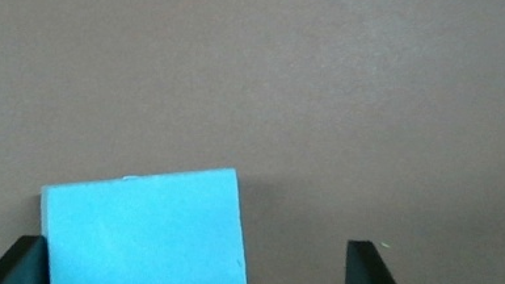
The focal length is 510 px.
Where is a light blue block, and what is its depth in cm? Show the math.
Location: (148, 263)
Opposite edges: (52, 280), (244, 275)
Span in pixels = √((244 − 52)² + (280 − 275)²) = 192 px
Actual span ≈ 5.6 cm
Distance = focal length × actual span / span in pixels = 510 × 5.6 / 192 = 14.9 cm
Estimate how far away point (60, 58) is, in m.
0.219
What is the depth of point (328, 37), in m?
0.242
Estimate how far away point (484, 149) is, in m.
0.243
